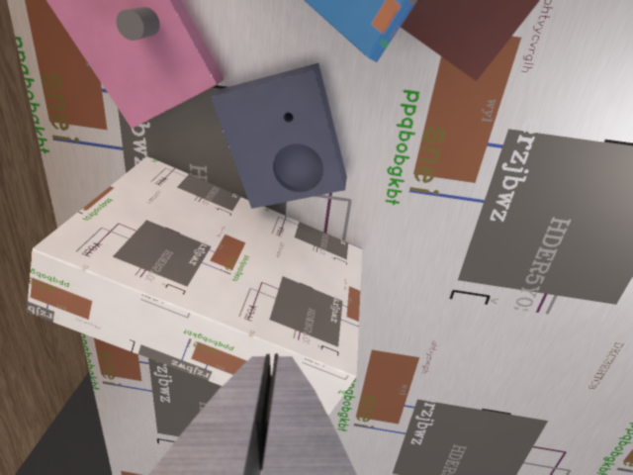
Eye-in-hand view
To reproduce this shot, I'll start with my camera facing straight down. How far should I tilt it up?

about 31 degrees

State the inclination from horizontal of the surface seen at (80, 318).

about 0 degrees

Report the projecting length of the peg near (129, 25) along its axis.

about 2.4 cm

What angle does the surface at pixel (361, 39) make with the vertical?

about 45 degrees

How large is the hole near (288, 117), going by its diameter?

about 0.7 cm

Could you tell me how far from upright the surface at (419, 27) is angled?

about 90 degrees

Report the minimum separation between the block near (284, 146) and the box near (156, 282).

about 0.8 cm

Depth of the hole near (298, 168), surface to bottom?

about 0.8 cm

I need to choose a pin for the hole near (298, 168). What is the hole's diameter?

about 3.8 cm

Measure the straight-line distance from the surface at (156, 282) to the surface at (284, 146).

about 13.1 cm

